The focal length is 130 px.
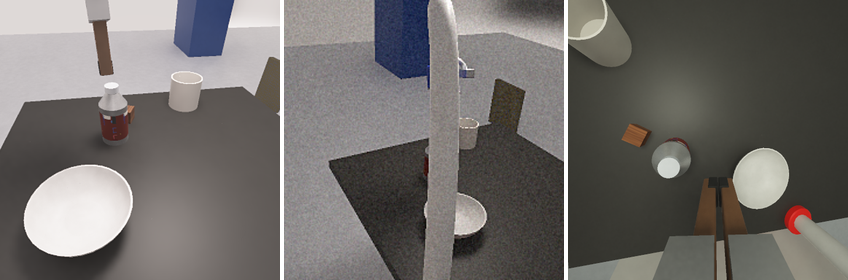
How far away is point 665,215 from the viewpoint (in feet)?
1.109

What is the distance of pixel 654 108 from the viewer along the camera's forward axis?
30.6 cm

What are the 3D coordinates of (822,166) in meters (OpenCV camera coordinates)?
(0.390, 0.088, 0.409)

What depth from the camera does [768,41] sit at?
33.2 cm

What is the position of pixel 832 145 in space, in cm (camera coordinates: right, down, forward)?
(42.1, 1.9, 40.6)

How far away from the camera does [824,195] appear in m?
0.424

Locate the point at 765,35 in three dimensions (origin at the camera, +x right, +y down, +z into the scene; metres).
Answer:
(0.153, -0.276, 0.329)

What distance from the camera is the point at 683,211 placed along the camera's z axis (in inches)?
13.58

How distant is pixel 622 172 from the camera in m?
0.311

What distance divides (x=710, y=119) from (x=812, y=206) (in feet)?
1.515

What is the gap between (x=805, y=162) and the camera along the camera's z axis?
39.5cm

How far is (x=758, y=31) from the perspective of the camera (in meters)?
0.325

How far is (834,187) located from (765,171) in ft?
0.995

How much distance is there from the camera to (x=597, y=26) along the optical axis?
270mm

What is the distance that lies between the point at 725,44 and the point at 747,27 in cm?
7.3
